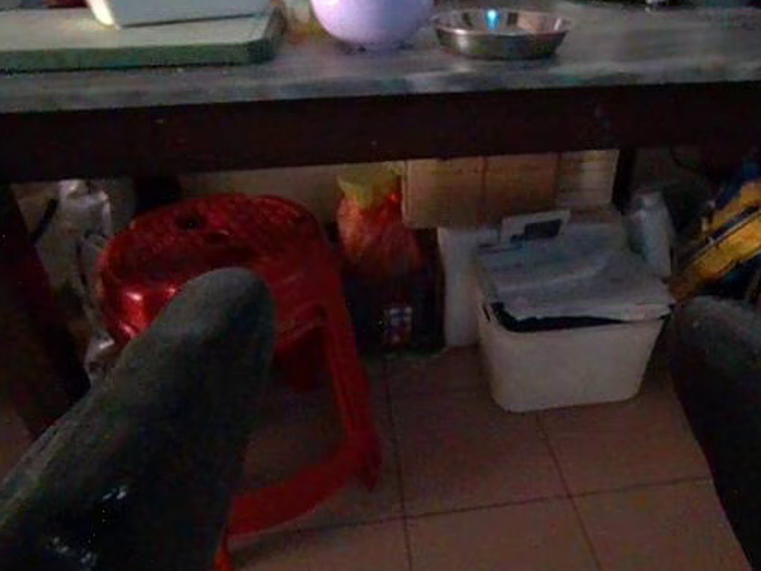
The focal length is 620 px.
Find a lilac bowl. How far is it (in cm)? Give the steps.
Pixel: (372, 14)
Endpoints: (314, 13), (430, 13)
Apparent size = 430 - 314 = 116 px
Physical size ≈ 12.2 cm
Depth = focal length · physical size / apparent size = 620 · 12.2 / 116 = 65.2 cm
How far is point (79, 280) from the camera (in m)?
1.138
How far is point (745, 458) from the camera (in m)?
0.080
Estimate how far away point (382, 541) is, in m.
0.951
